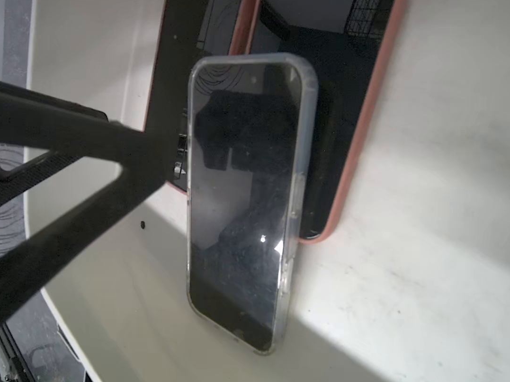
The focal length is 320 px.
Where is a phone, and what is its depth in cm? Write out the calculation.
Position in the image: (252, 94)
Opposite edges: (240, 340), (255, 54)
Span in pixels = sqrt((255 - 240)^2 + (340 - 54)^2) = 286 px
Actual span: about 15.2 cm
Depth = focal length * actual span / span in pixels = 320 * 15.2 / 286 = 17.0 cm
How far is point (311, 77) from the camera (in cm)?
14.3
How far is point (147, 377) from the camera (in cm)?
18.4
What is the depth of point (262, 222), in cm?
17.3
